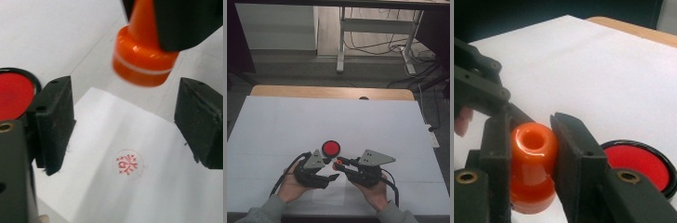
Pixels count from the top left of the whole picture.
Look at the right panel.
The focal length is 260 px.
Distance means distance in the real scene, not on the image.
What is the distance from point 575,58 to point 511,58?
4.07 inches

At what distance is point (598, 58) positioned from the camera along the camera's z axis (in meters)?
0.43

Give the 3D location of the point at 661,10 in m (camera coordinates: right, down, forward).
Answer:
(0.548, -0.594, 1.721)

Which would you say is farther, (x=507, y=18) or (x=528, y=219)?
(x=507, y=18)

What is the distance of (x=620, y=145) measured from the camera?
0.25 meters

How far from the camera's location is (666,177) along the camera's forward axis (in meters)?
0.22

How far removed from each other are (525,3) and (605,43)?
0.32 metres

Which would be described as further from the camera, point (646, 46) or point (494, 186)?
point (646, 46)

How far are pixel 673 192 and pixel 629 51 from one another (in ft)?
0.94

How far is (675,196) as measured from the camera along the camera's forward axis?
0.738 feet

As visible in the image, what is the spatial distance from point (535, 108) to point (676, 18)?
161.1 centimetres

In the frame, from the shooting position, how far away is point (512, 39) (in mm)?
498

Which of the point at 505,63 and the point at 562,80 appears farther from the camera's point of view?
the point at 505,63

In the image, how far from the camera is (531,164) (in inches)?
3.21

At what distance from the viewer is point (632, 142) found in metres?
0.25

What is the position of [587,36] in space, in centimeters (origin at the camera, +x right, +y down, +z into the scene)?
(3.8, -13.7, 50.8)

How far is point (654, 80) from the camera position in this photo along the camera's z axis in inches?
14.85
